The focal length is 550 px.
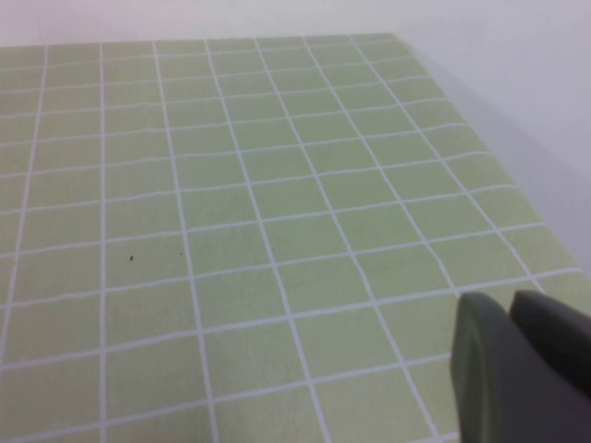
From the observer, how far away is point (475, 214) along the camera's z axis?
1.202 ft

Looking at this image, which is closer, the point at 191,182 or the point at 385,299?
the point at 385,299

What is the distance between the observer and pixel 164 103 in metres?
0.451

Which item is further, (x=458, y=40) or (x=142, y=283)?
(x=458, y=40)

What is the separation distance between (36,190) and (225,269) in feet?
0.469

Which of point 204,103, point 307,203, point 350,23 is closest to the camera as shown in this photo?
point 307,203

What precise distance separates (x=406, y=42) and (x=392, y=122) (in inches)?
6.41

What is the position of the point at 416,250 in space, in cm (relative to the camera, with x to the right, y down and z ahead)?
(7.8, 1.4, 33.9)

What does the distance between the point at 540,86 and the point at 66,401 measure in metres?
0.553

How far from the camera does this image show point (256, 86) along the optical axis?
47.9cm

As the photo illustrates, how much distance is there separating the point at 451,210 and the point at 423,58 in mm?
264

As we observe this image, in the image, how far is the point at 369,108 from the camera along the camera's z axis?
460 mm

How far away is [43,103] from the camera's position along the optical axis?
0.442m

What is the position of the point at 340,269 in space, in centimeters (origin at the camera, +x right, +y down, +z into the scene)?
(3.1, 2.4, 32.5)

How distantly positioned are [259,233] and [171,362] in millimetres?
102

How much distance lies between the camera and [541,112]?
61.4cm

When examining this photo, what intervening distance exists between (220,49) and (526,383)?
0.495m

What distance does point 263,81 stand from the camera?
1.594ft

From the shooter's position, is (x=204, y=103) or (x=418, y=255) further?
(x=204, y=103)

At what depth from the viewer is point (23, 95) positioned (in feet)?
1.476

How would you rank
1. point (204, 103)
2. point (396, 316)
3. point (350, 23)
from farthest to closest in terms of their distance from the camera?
point (350, 23), point (204, 103), point (396, 316)

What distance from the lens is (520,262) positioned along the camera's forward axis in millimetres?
335

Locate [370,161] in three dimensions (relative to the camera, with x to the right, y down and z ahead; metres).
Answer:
(0.061, -0.049, 0.406)
